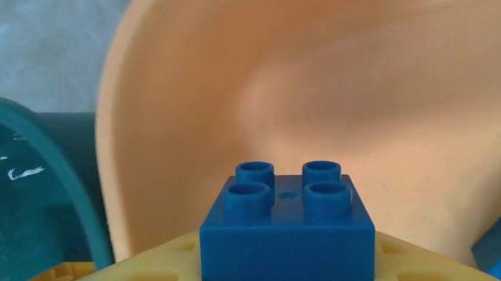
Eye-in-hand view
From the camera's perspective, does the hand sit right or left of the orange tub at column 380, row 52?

left

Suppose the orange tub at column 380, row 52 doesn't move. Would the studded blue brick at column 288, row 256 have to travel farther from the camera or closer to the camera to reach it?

farther

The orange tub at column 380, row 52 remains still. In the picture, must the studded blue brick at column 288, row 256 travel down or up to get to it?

up

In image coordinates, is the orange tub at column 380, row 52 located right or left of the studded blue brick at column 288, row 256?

right

